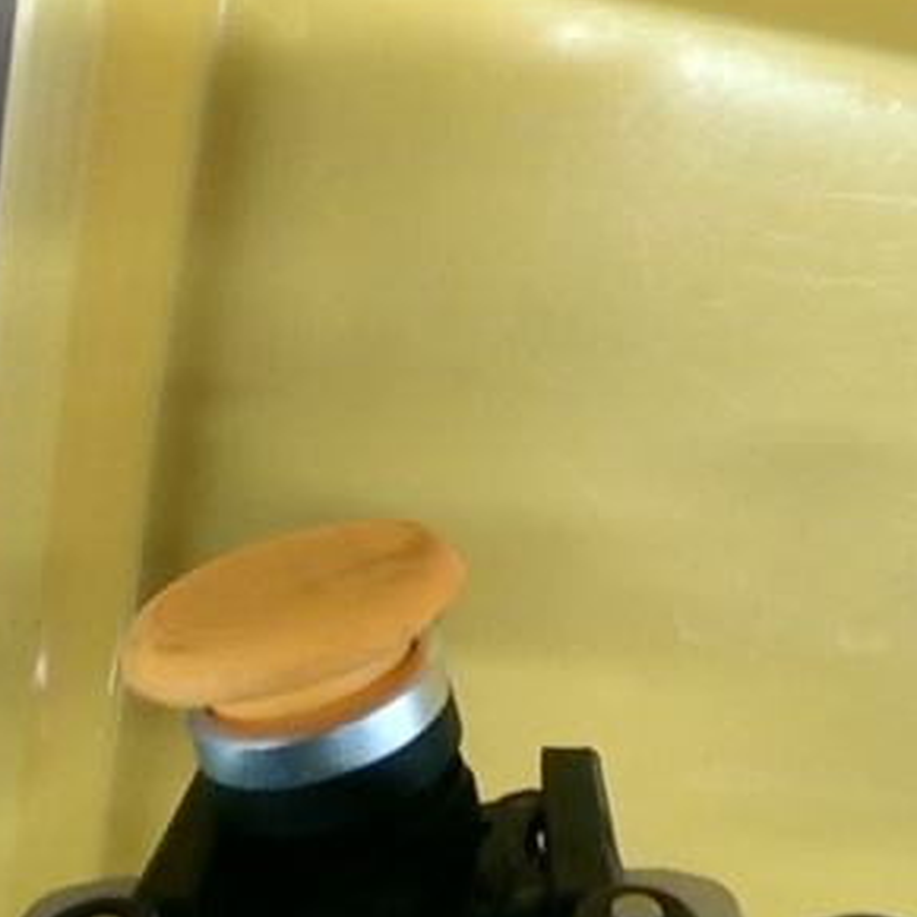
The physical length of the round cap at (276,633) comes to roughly 0.04 metres.
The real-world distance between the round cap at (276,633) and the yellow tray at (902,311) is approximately 0.14 metres.
